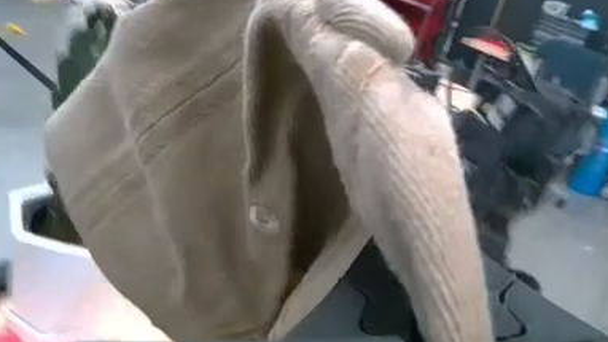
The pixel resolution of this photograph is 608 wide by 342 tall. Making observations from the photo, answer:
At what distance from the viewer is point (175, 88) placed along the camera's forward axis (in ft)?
0.488

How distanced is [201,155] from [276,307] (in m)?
0.047

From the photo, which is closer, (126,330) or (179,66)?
(179,66)

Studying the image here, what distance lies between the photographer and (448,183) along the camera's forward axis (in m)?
0.080

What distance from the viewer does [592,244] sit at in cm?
341.5

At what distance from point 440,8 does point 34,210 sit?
16.497 ft

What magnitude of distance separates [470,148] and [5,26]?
4.530 metres

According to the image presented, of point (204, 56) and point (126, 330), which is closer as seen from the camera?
point (204, 56)

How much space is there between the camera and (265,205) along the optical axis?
0.140m

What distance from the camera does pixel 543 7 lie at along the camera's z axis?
4.468 m

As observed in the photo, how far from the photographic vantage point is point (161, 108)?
15.1 cm

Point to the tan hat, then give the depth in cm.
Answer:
(252, 166), 13.6 cm

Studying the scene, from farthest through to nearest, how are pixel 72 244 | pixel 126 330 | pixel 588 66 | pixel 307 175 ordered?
pixel 588 66 > pixel 126 330 > pixel 72 244 > pixel 307 175

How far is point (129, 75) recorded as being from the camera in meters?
0.156

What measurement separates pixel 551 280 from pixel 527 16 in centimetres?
278.3

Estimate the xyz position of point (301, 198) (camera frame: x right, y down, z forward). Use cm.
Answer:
(0.0, 0.7, 13.7)

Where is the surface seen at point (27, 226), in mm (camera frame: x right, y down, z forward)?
(-272, 55, 549)

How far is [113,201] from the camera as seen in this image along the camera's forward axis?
16.4cm
